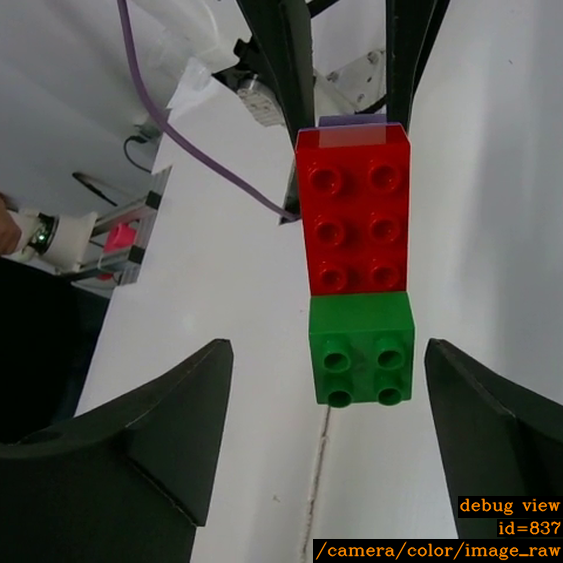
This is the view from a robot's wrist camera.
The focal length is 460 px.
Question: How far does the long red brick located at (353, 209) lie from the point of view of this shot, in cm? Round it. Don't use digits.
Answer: Thirteen centimetres.

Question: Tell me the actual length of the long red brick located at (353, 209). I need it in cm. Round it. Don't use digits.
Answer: Five centimetres.

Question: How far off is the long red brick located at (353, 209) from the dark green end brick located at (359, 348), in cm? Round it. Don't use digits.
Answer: Four centimetres.

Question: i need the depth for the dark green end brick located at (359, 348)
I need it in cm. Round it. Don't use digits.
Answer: Fourteen centimetres.

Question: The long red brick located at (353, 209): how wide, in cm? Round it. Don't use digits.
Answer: Three centimetres.

